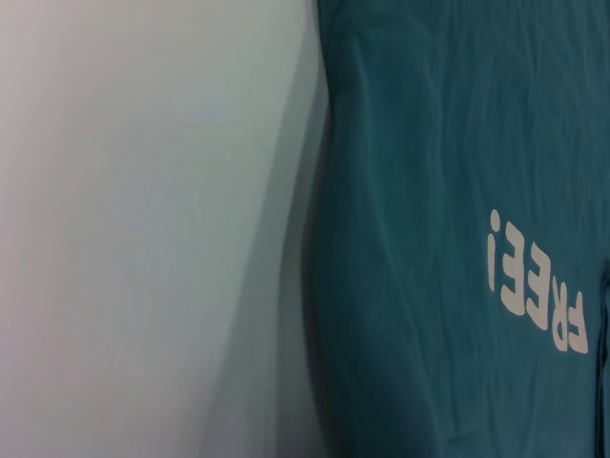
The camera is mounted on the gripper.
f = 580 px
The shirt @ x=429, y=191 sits 27 centimetres from the camera.
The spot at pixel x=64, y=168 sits 14 centimetres from the camera.
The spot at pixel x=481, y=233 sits 32 centimetres from the camera.
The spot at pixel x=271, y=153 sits 20 centimetres from the camera.
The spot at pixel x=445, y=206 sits 29 centimetres from the camera.
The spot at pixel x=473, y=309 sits 30 centimetres from the camera.
